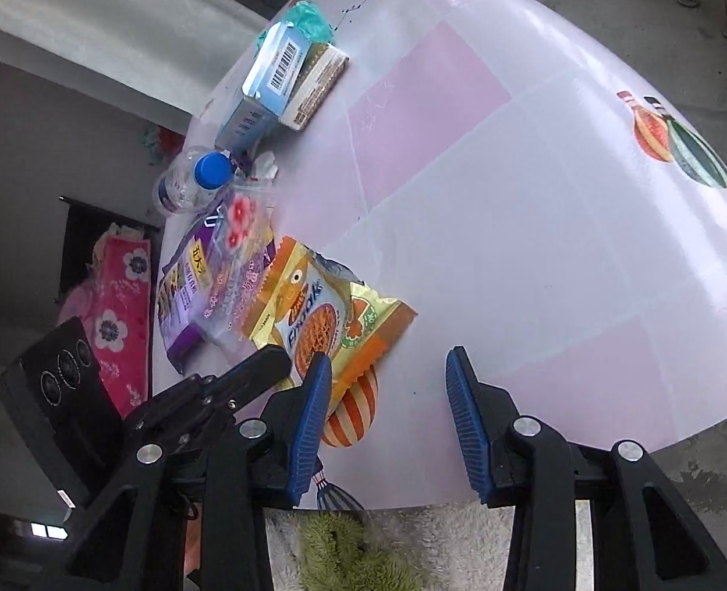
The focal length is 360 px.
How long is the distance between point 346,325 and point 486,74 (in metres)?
0.14

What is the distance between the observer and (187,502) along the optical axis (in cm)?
6.7

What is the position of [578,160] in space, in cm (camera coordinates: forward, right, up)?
(10.6, 7.8, 4.8)

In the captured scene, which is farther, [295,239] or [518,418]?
[295,239]

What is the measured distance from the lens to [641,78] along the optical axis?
0.318 feet

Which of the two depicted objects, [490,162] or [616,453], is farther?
[490,162]

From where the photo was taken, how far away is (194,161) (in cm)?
28.4

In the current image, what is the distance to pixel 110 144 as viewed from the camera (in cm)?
147.4

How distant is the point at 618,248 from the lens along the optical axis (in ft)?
0.30

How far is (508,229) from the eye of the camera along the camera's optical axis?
0.12 m

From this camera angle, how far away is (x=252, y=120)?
230 mm

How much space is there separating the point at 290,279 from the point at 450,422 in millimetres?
127

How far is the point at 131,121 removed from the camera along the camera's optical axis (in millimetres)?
1378

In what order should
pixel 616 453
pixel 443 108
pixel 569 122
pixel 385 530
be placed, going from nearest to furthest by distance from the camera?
pixel 616 453
pixel 569 122
pixel 443 108
pixel 385 530

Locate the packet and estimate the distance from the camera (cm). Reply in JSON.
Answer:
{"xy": [331, 318], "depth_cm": 17.0}

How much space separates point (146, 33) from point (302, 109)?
2.806 ft

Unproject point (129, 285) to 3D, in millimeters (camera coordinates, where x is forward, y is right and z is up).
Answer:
(1938, -1499, 43)

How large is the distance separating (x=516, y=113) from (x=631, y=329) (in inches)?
3.93
